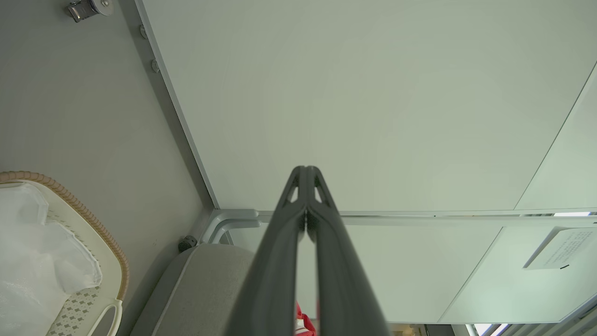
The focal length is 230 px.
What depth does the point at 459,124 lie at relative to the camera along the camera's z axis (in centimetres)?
64.1

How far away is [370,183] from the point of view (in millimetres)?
810

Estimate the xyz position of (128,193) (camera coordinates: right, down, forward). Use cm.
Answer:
(-44.7, 6.7, 59.1)

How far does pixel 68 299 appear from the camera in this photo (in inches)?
15.39

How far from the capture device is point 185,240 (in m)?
0.82

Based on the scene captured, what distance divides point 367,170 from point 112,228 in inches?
29.10

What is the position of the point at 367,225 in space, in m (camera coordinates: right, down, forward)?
(0.282, 0.232, 0.941)

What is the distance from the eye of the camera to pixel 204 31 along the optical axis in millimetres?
546

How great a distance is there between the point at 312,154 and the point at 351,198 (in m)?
0.25

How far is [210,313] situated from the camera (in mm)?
557

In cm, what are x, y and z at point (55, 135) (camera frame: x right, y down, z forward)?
(-46.9, -6.1, 41.6)

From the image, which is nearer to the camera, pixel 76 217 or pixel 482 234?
pixel 76 217

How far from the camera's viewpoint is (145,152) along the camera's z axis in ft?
2.12

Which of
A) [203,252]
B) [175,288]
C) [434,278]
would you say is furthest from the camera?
[434,278]

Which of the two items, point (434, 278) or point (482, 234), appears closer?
point (482, 234)

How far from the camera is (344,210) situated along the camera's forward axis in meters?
0.90

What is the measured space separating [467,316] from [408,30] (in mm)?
1711

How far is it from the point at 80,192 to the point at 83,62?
280 mm

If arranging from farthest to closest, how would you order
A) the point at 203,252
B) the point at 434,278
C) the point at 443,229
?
1. the point at 434,278
2. the point at 443,229
3. the point at 203,252

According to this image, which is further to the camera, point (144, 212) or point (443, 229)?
point (443, 229)

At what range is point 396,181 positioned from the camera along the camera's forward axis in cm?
79.6

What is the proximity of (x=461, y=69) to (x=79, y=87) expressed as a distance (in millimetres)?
875

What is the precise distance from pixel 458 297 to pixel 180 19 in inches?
68.45
